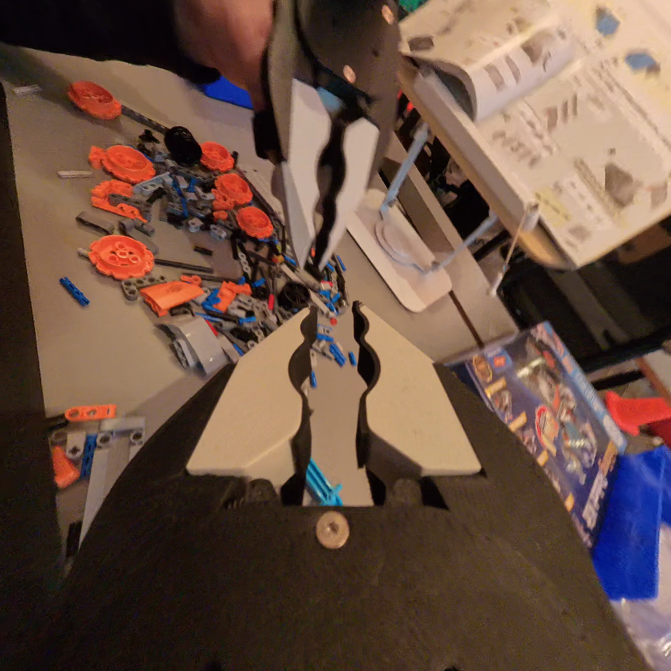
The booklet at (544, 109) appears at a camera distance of 29.9 centimetres.
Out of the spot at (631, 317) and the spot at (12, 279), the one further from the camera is the spot at (631, 317).
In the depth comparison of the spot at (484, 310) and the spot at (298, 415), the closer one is the spot at (298, 415).
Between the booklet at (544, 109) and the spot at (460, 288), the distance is 26.7 centimetres.
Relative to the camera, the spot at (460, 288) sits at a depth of 51.7 centimetres.
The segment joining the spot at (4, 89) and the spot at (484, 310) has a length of 65.1 centimetres.
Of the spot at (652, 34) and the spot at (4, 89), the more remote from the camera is the spot at (652, 34).
